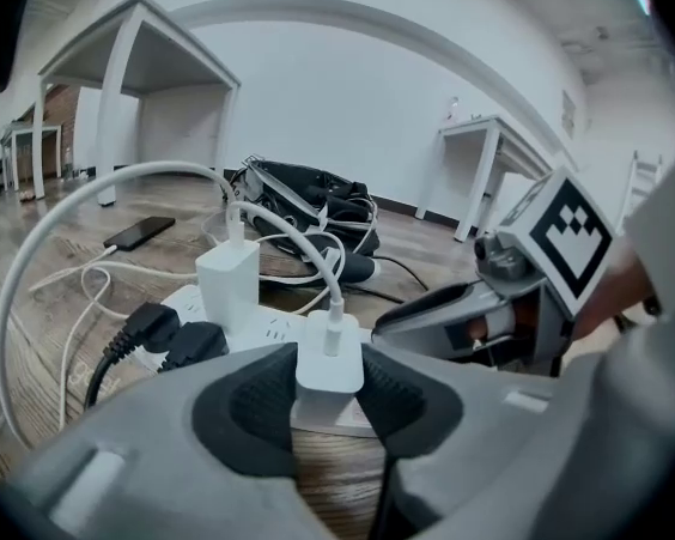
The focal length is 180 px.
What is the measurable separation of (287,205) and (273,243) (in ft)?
0.28

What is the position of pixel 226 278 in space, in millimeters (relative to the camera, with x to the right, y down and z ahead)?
(-77, 7, 113)

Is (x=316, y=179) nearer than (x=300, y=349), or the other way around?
(x=300, y=349)

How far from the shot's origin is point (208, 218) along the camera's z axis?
1.365 ft

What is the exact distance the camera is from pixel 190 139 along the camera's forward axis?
96.5 centimetres

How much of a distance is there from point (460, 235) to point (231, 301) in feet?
3.92

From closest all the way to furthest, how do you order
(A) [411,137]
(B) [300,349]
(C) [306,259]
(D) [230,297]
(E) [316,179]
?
(B) [300,349] < (D) [230,297] < (C) [306,259] < (E) [316,179] < (A) [411,137]

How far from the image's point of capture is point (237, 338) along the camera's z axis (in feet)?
0.46

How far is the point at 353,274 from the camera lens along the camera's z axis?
0.20 meters

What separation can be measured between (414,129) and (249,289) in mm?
1612

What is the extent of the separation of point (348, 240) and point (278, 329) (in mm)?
214

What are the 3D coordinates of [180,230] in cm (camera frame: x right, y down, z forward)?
(-36.1, -8.7, 32.5)

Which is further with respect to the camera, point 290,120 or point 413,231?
point 290,120

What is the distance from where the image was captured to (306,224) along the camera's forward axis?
33.1cm

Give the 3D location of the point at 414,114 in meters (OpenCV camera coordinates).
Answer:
(0.611, -1.177, 1.054)

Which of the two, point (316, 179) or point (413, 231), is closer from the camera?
point (316, 179)

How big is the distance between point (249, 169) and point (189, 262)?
313 millimetres

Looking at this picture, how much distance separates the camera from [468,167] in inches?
49.37

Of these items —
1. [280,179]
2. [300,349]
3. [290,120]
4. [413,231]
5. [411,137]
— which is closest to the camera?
[300,349]

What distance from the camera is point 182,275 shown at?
0.662ft

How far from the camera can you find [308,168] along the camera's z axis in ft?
1.96

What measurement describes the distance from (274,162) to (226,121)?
39.25 inches

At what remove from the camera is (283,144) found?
1.11 metres
